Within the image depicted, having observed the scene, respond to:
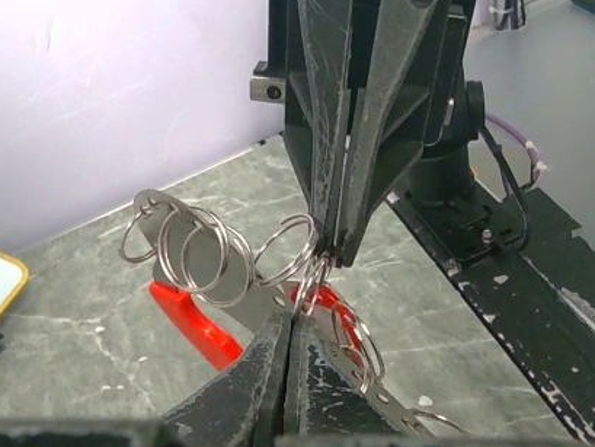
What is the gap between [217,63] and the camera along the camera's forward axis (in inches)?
28.74

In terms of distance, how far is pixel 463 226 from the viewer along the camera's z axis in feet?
1.692

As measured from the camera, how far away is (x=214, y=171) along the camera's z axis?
2.386 ft

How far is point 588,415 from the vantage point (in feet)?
1.211

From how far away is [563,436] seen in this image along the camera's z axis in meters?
0.363

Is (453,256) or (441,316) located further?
(453,256)

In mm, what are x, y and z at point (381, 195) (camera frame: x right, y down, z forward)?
(28, -9, 189)

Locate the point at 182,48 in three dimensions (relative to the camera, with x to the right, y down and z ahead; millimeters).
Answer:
(-138, -210, 707)

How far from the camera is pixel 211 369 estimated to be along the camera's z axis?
1.617 ft

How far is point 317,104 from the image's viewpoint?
166 millimetres

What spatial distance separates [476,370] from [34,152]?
1.910 feet

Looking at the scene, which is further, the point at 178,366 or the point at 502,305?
the point at 178,366

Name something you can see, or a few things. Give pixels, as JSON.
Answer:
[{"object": "rings", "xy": [202, 251]}, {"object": "red fob", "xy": [200, 325]}]

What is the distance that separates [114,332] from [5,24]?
355 millimetres

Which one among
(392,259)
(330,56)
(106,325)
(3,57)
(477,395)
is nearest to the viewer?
(330,56)

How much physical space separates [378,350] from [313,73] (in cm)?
33.0

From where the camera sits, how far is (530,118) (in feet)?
2.033

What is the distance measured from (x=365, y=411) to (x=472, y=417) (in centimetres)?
34.7
